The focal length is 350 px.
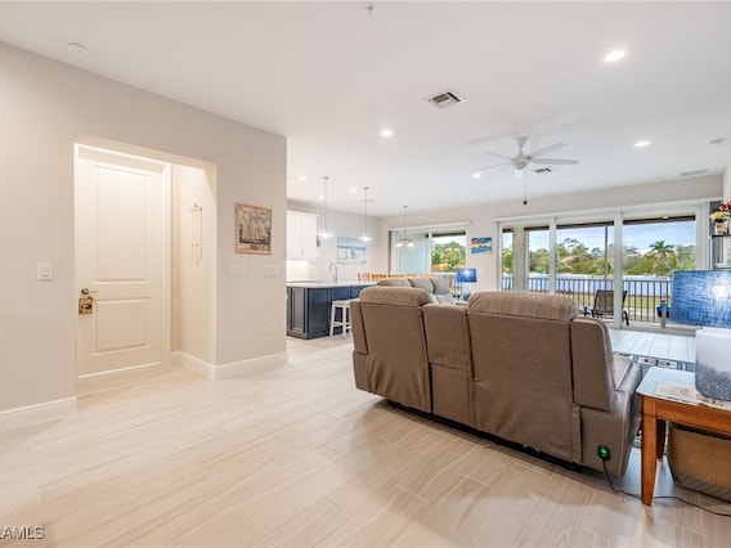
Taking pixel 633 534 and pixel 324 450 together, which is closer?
pixel 633 534

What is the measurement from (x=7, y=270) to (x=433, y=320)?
3035 millimetres

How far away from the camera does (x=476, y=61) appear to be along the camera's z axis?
266 centimetres

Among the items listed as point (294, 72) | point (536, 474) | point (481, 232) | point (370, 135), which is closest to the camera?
point (536, 474)

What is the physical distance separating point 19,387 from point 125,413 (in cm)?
71

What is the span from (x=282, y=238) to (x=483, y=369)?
2.84 meters

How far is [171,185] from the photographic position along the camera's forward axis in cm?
425

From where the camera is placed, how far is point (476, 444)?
236 centimetres

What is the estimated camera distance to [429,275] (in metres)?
8.61

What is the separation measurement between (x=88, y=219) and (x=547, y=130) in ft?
16.6

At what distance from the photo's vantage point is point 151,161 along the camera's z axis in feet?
13.3

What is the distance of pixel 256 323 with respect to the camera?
4012 mm

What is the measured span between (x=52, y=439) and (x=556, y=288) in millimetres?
8403

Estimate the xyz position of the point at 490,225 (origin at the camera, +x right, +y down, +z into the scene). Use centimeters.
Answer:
(300, -115, 841)

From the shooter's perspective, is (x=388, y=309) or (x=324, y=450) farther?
(x=388, y=309)

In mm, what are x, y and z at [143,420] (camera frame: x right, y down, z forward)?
(-1700, 1121, 2703)

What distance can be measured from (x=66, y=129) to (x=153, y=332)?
7.45 ft

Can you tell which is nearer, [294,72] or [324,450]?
[324,450]

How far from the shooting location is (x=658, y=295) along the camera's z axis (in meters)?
7.27

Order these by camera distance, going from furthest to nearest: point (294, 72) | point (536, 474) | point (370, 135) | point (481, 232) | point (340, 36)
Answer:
1. point (481, 232)
2. point (370, 135)
3. point (294, 72)
4. point (340, 36)
5. point (536, 474)

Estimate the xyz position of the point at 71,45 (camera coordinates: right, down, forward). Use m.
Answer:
(-2.10, -1.63, 2.52)

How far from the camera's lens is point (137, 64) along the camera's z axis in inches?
108

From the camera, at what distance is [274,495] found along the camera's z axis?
184cm
